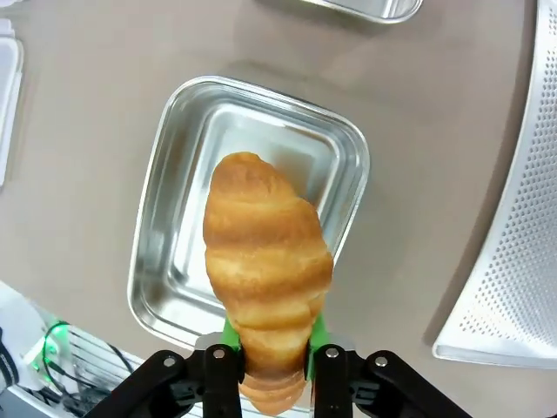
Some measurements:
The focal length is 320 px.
- depth of the golden croissant-shaped bread at (265, 262)
Use a full sentence.
- In this image, the depth of the golden croissant-shaped bread at (265, 262) is roughly 103 millimetres.
- From where this photo was taken, how far away is the surface at (439, 103)? Use a full sentence.
- The range from the camera to the surface at (439, 103) is 210 millimetres.
- distance from camera to the surface at (104, 175)? Use a full sentence.
- The depth of the surface at (104, 175) is 243 millimetres.
- Which object, the surface at (228, 157) or the surface at (163, 105), has more distance to the camera? Use a full sentence.
- Of the surface at (228, 157) and the surface at (163, 105), the one farther from the camera is the surface at (163, 105).
- From the camera, how far is the surface at (54, 31)? Use a full sentence.
- Measured from the camera, the surface at (54, 31) is 207 millimetres away.
- I'd like the distance from the camera to the surface at (416, 140). Use a full sentence.
- From the viewpoint of this photo, the surface at (416, 140) is 219 millimetres away.
- What depth does the camera see the surface at (218, 283) at? Use a full sentence.
- Seen from the camera, the surface at (218, 283) lies at a depth of 106 millimetres.
